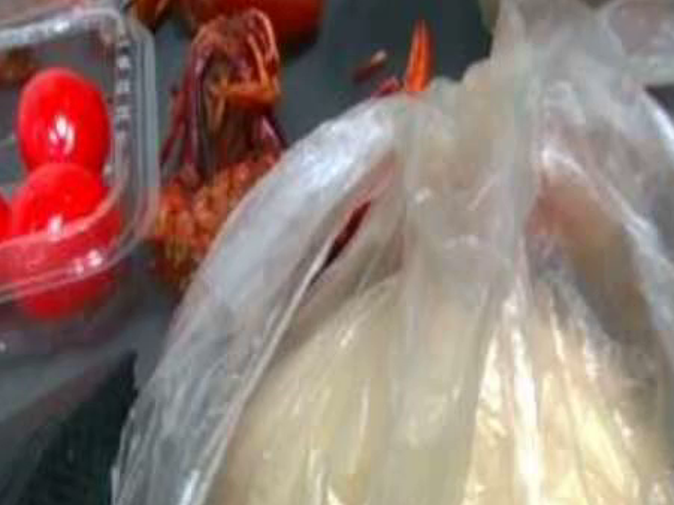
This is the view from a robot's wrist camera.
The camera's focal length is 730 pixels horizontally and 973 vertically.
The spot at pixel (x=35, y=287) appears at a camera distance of one hundred seventy-four millimetres.
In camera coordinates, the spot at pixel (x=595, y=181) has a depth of ninety-four millimetres.
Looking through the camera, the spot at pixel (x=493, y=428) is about eighty-four millimetres away.
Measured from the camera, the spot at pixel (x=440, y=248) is eighty-nine millimetres away.
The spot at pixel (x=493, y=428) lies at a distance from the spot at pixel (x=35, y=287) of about one hundred twenty-seven millimetres.
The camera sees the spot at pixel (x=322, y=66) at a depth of two hundred sixty-three millimetres.
